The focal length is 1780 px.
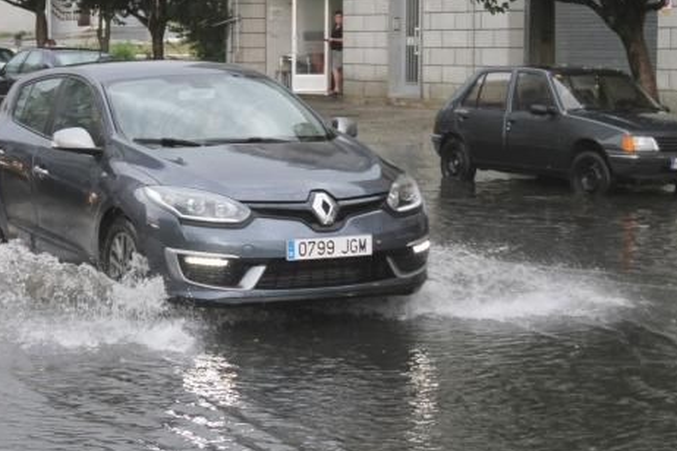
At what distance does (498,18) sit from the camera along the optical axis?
34344 millimetres

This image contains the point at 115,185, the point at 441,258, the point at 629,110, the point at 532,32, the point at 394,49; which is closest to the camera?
the point at 115,185

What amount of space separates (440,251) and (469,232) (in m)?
1.76

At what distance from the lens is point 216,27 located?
43528 millimetres

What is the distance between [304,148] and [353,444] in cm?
372

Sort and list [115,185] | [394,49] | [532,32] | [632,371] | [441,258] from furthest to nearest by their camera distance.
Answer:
[394,49] → [532,32] → [441,258] → [115,185] → [632,371]

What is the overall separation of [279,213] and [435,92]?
27.0m

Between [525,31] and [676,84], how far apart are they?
4639 millimetres

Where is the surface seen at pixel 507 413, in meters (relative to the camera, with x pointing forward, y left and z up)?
(7.54, -0.71, -0.79)

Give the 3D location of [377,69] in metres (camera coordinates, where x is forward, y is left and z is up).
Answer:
(38.48, -0.83, 3.36)

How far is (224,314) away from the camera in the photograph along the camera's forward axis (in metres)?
9.94

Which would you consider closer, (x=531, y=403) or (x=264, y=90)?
(x=531, y=403)

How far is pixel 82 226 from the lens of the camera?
411 inches

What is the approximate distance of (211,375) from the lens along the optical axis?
27.2 feet

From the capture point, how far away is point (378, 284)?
9.72m

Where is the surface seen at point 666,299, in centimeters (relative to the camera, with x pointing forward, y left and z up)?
(1104, -200, -45)

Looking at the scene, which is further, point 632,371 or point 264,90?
point 264,90

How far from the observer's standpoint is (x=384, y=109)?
3666 centimetres

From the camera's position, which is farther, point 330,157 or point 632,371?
point 330,157

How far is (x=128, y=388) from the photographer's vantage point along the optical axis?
7.94 metres

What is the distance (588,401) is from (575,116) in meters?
11.0

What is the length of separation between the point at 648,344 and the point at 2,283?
3985 mm

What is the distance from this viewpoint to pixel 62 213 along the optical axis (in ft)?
35.2
